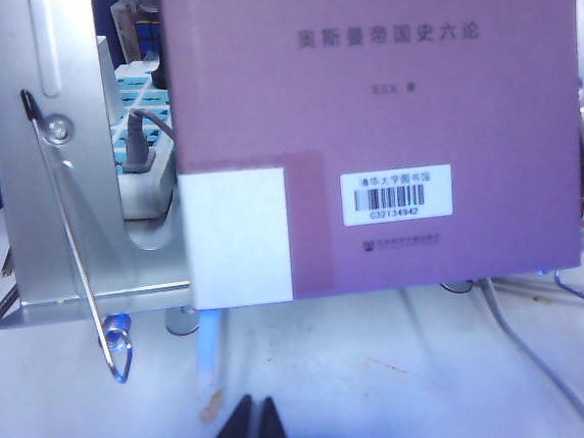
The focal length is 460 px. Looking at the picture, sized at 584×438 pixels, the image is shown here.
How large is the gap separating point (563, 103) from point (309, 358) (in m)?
0.167

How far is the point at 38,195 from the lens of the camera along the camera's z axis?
0.185 metres

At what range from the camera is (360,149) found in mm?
156

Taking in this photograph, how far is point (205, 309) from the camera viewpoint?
15.8cm

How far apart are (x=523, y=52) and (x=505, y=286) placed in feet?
0.544

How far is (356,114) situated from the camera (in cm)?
15.5

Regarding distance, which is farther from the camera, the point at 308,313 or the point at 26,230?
the point at 308,313

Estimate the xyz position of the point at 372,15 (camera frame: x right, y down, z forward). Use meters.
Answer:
(0.026, -0.067, 0.152)

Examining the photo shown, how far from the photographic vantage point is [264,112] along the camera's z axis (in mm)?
151

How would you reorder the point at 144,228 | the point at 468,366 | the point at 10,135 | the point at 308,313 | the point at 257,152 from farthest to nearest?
1. the point at 144,228
2. the point at 308,313
3. the point at 468,366
4. the point at 10,135
5. the point at 257,152

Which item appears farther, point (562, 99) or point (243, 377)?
point (243, 377)

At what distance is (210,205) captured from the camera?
6.00 inches

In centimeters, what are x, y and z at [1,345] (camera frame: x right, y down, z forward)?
(-16.1, 7.0, 26.2)

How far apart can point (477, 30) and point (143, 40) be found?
52.2 cm

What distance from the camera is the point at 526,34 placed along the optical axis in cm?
15.9

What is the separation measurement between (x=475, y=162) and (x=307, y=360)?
0.139 meters

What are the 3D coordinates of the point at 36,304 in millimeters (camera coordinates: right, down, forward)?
(-102, 34, 189)

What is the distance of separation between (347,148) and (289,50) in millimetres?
37

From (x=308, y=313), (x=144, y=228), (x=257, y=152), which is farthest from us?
(x=144, y=228)

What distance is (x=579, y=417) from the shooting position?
0.214 metres

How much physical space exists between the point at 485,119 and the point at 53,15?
163mm

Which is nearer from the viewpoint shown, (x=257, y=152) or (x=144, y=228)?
(x=257, y=152)

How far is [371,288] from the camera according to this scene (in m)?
0.161
